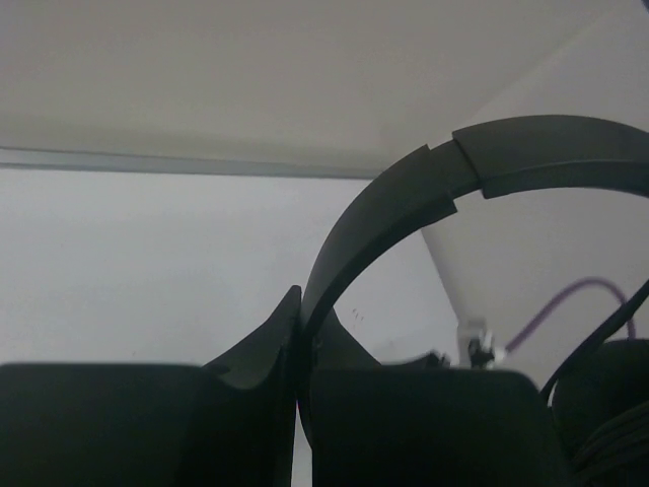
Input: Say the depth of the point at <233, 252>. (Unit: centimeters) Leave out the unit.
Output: 65.3
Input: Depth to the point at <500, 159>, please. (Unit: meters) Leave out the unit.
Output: 0.071
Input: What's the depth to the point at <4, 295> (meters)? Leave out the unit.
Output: 0.454
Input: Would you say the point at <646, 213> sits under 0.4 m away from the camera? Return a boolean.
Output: False
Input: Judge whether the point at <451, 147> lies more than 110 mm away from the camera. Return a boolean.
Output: False
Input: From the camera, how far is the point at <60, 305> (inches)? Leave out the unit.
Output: 18.9
